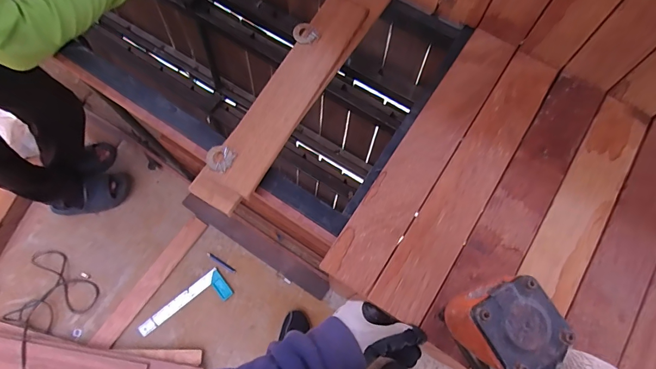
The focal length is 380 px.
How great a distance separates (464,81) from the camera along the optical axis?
0.54m

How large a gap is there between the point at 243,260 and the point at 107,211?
20.36 inches

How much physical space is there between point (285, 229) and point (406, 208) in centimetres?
86.7

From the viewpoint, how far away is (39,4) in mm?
536

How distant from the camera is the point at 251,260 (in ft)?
4.23

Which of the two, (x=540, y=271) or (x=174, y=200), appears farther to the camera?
(x=174, y=200)

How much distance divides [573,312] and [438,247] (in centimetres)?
16.6

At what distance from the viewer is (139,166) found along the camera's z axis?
1.37 metres

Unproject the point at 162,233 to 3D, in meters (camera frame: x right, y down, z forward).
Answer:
(-0.582, 0.173, 1.334)

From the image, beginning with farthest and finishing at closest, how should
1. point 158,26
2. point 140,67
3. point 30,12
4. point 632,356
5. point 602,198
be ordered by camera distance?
point 140,67 > point 158,26 > point 30,12 > point 602,198 > point 632,356

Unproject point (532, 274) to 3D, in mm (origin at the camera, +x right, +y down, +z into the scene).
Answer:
(243, 106, 451)

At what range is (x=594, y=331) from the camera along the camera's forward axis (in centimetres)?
42.8

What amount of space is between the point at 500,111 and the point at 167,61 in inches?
42.83

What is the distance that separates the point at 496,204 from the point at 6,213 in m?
1.53

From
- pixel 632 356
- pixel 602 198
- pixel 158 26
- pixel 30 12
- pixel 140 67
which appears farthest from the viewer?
pixel 140 67

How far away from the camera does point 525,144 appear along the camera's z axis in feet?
1.67

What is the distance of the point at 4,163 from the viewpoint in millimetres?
1013

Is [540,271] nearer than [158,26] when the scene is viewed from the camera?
Yes

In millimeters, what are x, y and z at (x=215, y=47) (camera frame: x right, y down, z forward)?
(-309, -375, 1040)

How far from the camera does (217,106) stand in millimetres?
1191

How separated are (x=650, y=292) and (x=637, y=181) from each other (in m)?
0.14

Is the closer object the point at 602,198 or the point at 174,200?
the point at 602,198

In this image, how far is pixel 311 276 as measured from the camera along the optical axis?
49.10 inches
